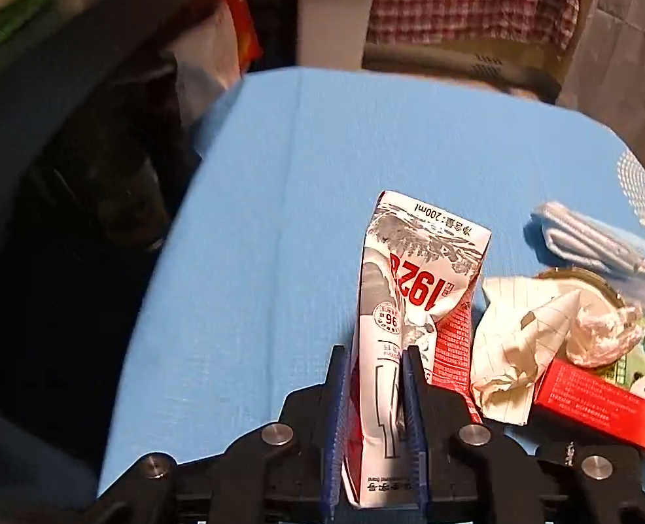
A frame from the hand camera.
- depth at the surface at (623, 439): 14.1 centimetres
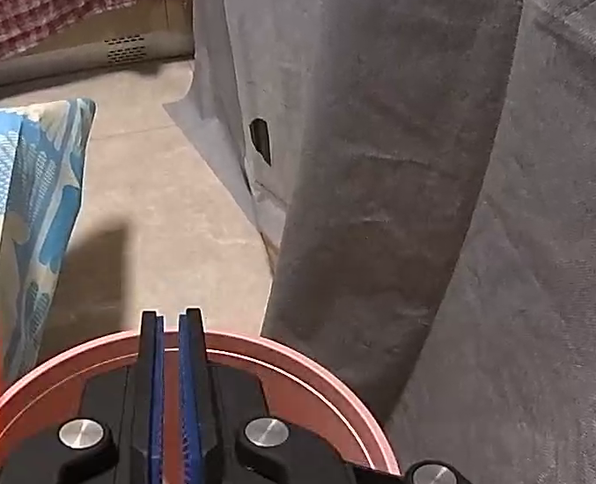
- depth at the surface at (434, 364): 35.2 centimetres
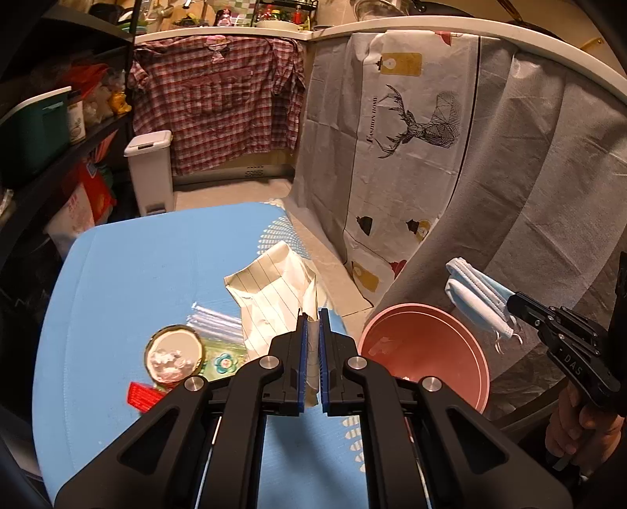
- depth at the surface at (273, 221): 46.4 centimetres
